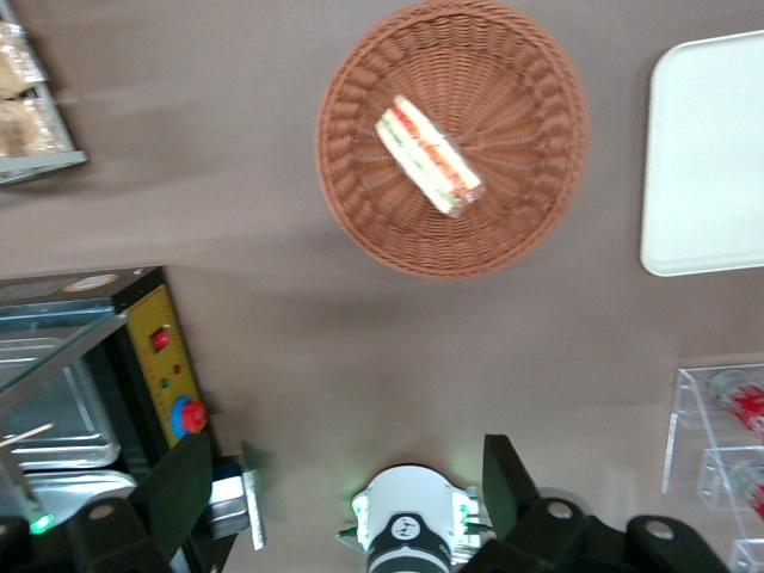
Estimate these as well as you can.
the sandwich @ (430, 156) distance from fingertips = 14.2 in
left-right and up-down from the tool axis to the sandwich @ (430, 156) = right by 2.3 in; up by 5.4 in
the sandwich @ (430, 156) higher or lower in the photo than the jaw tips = higher
